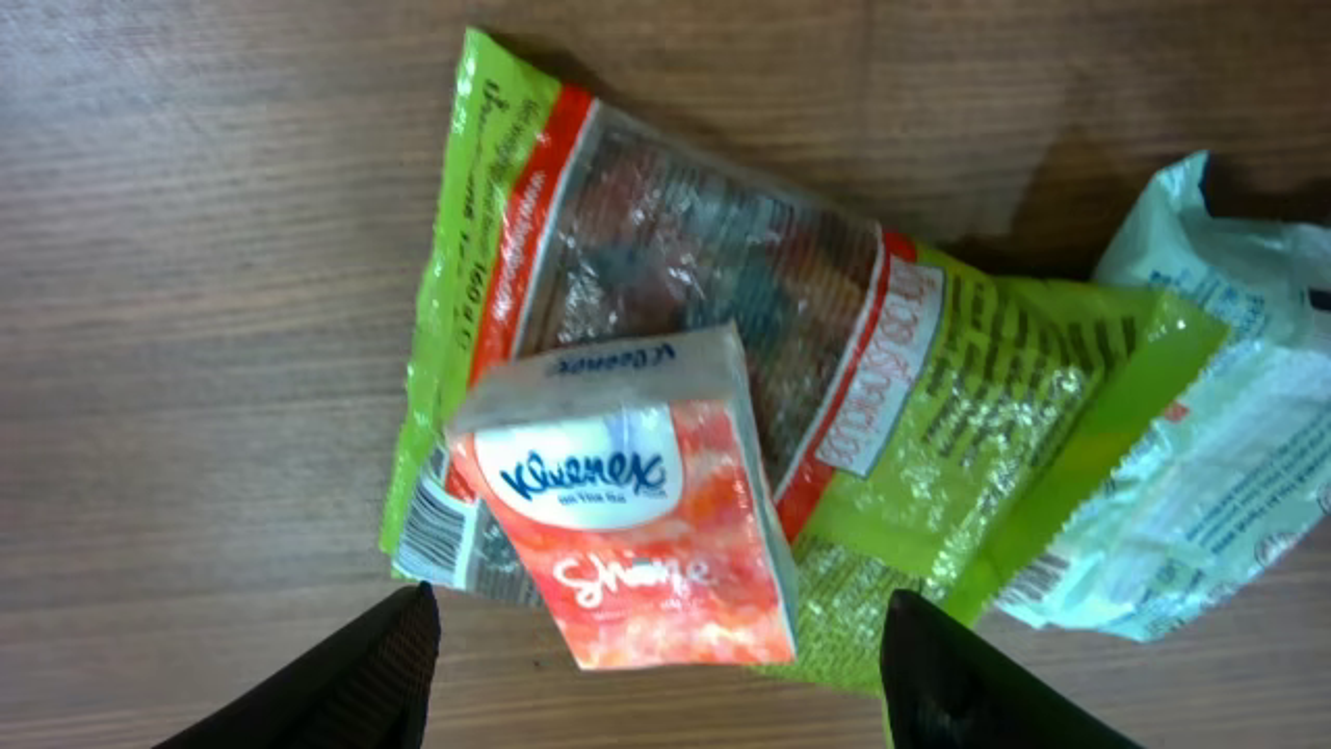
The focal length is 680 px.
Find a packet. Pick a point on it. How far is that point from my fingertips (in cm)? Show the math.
Where the fingertips would meet: pixel (657, 620), depth ≈ 9.5 cm
Packet: pixel (1213, 498), depth ≈ 15.3 cm
Ahead = object depth − fingertip depth = 15.3 − 9.5 = 5.8 cm
Right of the fingertips ≈ 12.7 cm
Down from the fingertips ≈ -0.6 cm
Distance = √(ahead² + right² + down²) = √(5.8² + 12.7² + (-0.6)²) = 14.0 cm
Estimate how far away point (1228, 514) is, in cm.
15.5
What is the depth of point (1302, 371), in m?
0.14
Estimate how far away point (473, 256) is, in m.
0.14
